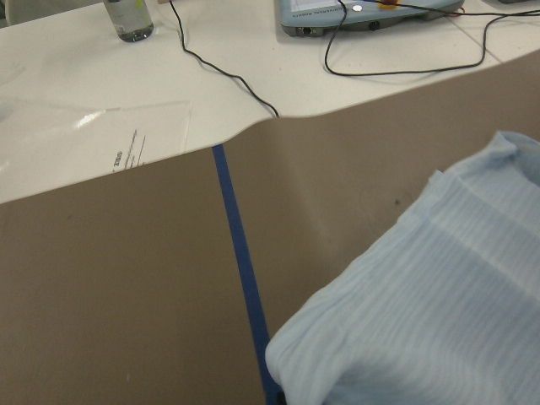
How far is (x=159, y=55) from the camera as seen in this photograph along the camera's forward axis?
0.686 metres

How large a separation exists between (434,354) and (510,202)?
0.133 m

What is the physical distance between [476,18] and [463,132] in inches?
14.28

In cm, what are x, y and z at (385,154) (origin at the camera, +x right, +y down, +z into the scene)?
(9.9, -4.3, 33.7)

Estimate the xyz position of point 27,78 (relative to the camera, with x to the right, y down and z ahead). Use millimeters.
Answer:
(-439, -228, 707)

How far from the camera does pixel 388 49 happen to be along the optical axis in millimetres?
578

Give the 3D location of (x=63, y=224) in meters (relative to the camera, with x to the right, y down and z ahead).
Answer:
(-0.179, 0.017, 0.340)

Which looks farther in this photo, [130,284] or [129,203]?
[129,203]

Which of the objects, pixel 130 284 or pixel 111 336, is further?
pixel 130 284

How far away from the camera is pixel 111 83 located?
650 mm

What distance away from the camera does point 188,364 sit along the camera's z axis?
0.249 meters

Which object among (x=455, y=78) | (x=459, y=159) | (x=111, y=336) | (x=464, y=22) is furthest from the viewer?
(x=464, y=22)

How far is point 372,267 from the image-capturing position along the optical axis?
0.258m

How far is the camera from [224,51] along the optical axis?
67.2cm

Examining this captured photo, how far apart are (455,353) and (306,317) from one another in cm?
8.6

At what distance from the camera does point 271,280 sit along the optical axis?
0.276 metres

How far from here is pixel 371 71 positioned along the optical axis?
1.816 ft

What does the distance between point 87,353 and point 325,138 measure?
255 mm

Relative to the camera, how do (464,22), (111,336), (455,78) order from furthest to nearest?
(464,22)
(455,78)
(111,336)

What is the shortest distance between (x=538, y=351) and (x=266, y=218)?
0.192m

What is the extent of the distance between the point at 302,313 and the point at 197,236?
0.111 m

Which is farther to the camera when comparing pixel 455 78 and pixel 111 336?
pixel 455 78

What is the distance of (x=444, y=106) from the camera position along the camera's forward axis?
1.198ft
